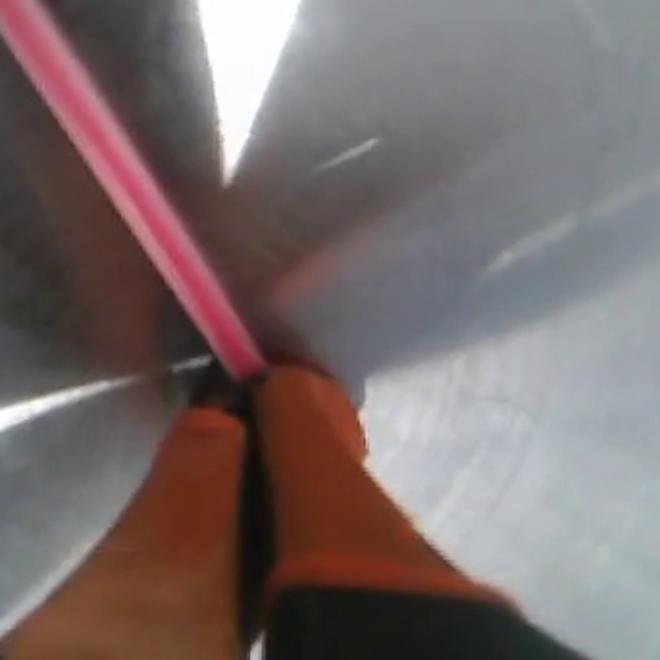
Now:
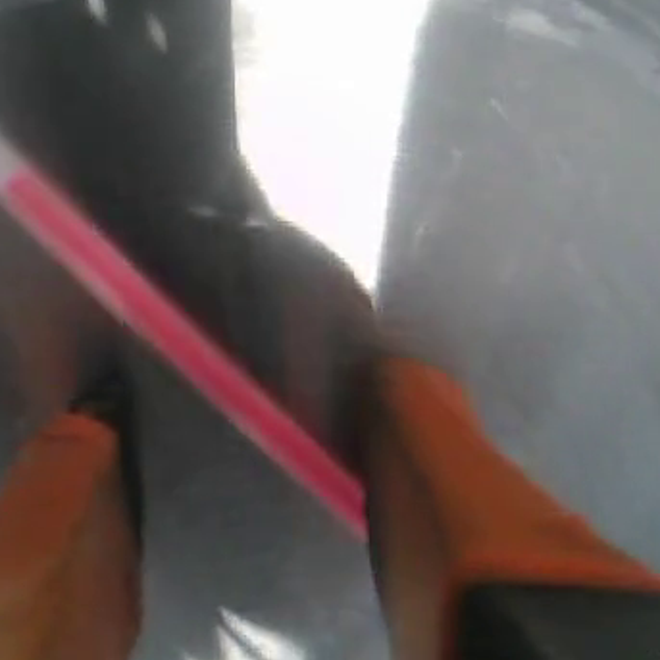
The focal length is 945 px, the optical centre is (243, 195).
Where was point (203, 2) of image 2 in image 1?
out of view
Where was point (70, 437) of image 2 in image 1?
on the gripper
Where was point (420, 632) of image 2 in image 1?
on the gripper
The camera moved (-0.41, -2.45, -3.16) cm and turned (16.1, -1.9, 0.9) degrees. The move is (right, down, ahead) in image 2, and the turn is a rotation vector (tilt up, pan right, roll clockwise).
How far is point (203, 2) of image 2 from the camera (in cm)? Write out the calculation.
Match in image 1: out of view, so can't triangulate
Estimated depth ≈ 11.0 cm
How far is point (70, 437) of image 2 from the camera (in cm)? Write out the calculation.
Match in image 1: it moves with the camera, so can't triangulate
Estimated depth ≈ 10.0 cm
